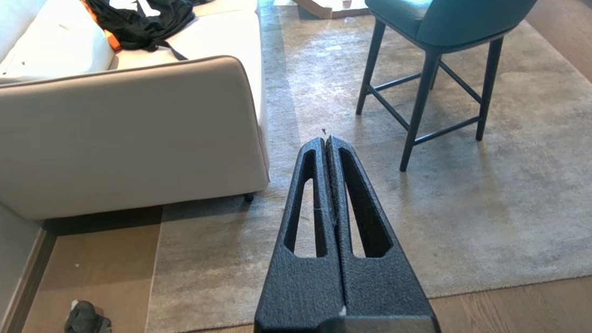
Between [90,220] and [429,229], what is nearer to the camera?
[429,229]

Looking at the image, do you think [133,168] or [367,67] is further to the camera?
[367,67]

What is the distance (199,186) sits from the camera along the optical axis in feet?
3.69

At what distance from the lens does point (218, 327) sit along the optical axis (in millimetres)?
1057

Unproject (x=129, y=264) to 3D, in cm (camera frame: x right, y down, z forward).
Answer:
(-58.5, 34.4, 121.5)

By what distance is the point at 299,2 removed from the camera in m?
2.12

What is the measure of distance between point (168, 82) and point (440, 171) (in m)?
1.05

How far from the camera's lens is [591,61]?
67.29 inches

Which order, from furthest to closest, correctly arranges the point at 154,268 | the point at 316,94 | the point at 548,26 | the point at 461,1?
the point at 548,26
the point at 316,94
the point at 154,268
the point at 461,1

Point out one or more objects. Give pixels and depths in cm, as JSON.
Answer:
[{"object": "cloth", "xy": [86, 321], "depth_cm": 103.9}]

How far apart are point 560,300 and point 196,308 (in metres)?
1.12

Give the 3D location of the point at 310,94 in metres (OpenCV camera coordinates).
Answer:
(0.070, -0.349, 1.682)

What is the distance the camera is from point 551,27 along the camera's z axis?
1.91 meters

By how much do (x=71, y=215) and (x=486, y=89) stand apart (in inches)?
60.33

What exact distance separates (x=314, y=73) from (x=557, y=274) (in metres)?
1.30

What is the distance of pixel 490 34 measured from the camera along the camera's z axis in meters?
0.99

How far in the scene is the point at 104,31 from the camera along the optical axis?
1.22 meters

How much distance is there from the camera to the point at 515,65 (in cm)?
171.8
